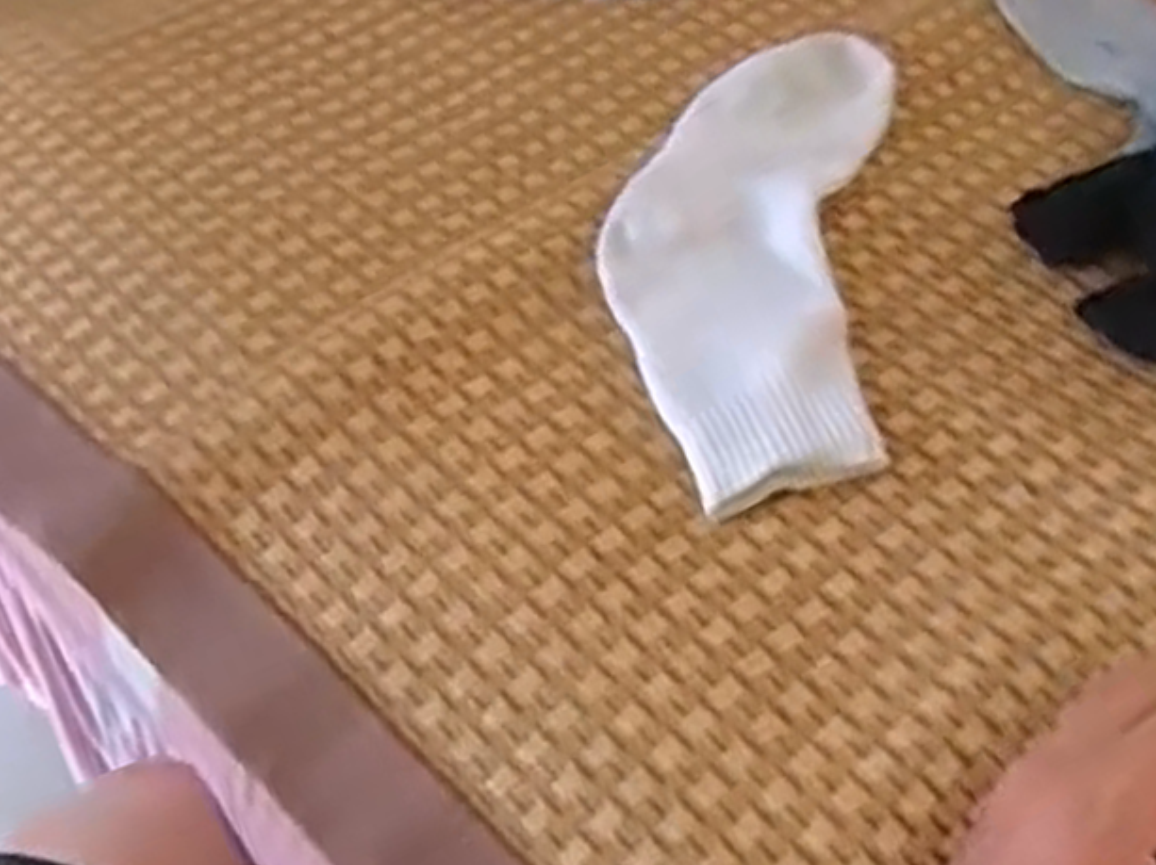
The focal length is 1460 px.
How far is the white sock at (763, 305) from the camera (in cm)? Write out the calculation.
Endpoints: (747, 56), (738, 513)
True size ≈ 19.4 cm
Size in pixels = sqrt((747 - 738)^2 + (513 - 56)^2) = 457 px
Distance from the camera = focal length * true size / size in pixels = 1460 * 19.4 / 457 = 62.0 cm
